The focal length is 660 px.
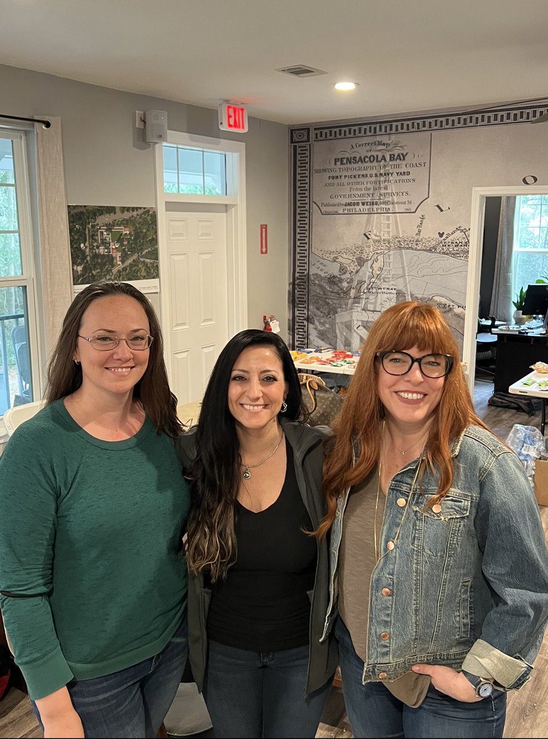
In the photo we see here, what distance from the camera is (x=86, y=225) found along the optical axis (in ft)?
14.7

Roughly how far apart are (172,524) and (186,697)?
139 cm

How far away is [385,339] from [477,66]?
3355 mm

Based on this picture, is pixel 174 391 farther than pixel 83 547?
Yes

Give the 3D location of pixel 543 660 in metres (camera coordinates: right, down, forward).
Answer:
(1.18, 1.27, 2.88)

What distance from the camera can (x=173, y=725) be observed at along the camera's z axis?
238 centimetres

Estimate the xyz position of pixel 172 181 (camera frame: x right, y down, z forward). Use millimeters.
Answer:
(-823, -1523, 5348)

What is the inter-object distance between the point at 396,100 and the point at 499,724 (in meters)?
4.75

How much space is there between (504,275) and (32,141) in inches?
270

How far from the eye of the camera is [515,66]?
402 centimetres

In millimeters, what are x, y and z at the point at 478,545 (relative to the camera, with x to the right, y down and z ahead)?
(416, 360, 1342)

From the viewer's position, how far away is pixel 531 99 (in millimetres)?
5227

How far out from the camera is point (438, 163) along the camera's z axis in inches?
228

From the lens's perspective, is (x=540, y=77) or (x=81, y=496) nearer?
(x=81, y=496)

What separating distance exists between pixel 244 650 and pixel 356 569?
347 mm

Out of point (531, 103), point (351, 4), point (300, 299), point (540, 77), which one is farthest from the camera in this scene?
point (300, 299)

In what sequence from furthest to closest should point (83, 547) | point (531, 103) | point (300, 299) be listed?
point (300, 299)
point (531, 103)
point (83, 547)

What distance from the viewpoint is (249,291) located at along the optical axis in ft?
20.5

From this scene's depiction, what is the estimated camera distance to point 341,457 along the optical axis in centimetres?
148

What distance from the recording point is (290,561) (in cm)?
152

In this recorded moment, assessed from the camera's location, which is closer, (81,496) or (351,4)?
(81,496)

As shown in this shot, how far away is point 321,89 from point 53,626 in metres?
4.22

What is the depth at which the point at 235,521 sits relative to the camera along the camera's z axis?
1.54 meters
